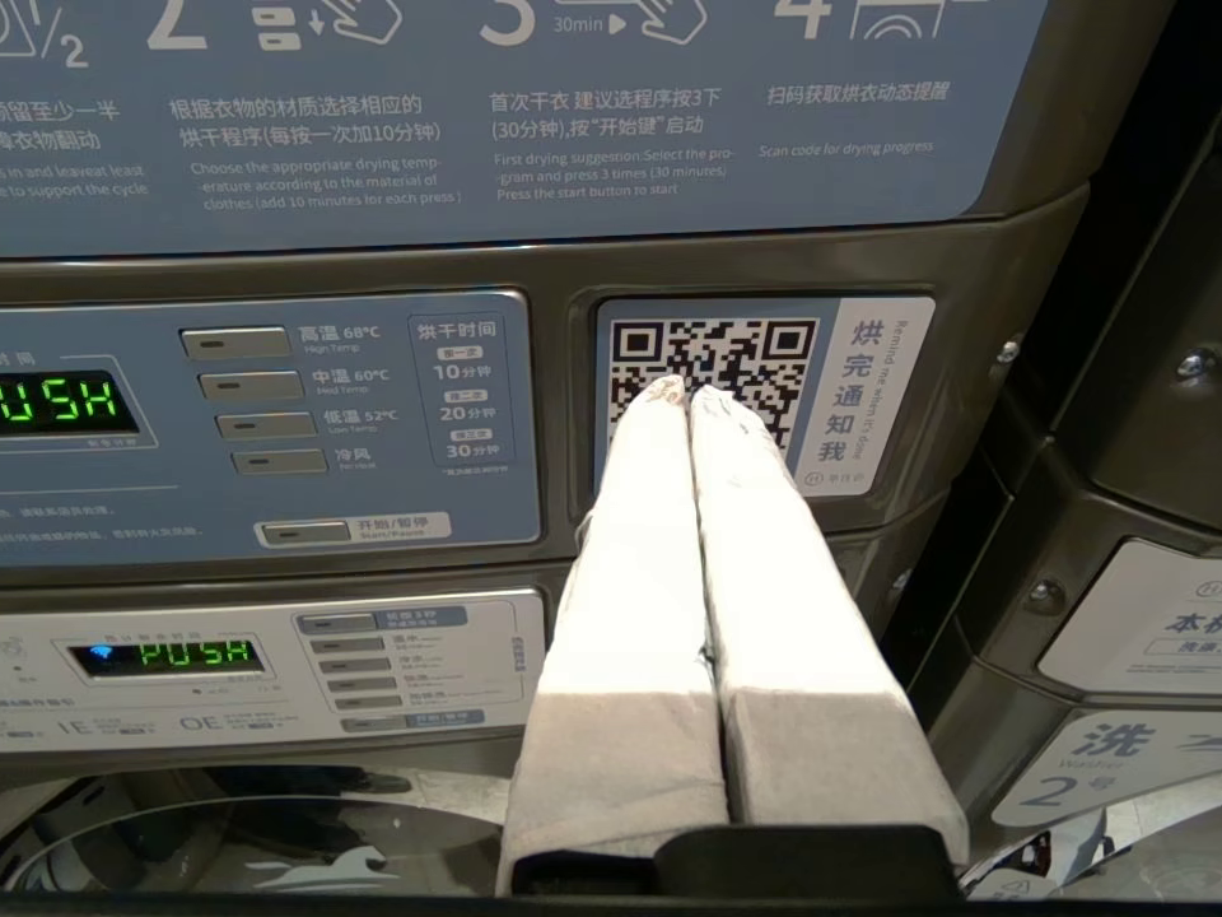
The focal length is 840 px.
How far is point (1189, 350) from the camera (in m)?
0.290
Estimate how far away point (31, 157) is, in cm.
18.7
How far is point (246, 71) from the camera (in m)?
0.179
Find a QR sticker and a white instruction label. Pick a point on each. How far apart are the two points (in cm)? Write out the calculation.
QR sticker: pixel (742, 354), depth: about 25.3 cm
White instruction label: pixel (1189, 625), depth: about 37.2 cm
Difference across the image: about 24.2 cm
Depth difference = 37.2 - 25.3 = 11.9 cm
Straight-line distance = sqrt(difference across the image^2 + depth difference^2) = sqrt(24.2^2 + 11.9^2) = 27.0 cm
